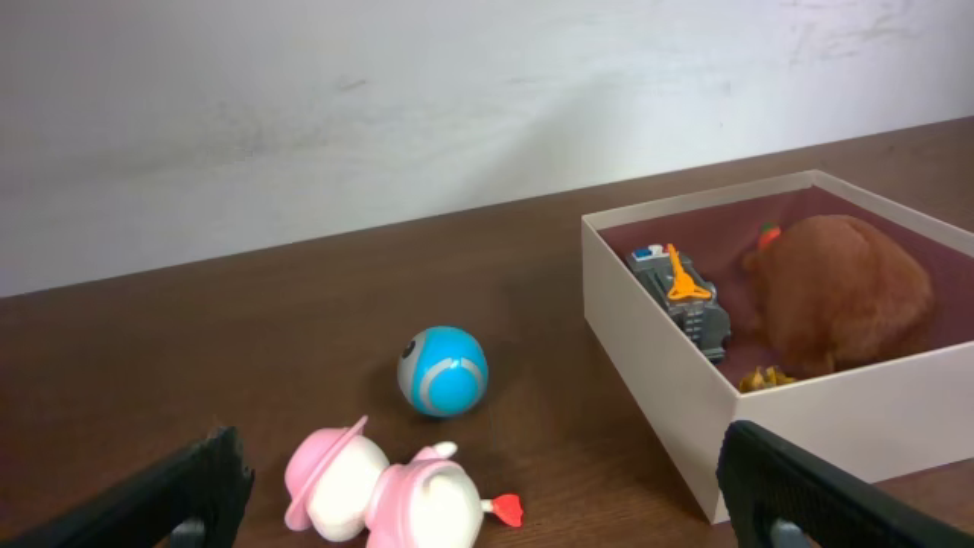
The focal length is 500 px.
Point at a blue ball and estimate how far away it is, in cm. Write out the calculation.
Pixel: (442, 360)
Edges: (397, 372), (487, 372)
Size in the image = 487 - 397 = 90 px
Actual size ≈ 5.7 cm
Distance = focal length × actual size / size in the image = 500 × 5.7 / 90 = 31.7 cm
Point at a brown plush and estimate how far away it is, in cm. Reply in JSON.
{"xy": [843, 291], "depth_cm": 29.3}
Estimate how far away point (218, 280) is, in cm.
55.2
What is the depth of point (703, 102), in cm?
62.0
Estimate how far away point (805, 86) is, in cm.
63.1
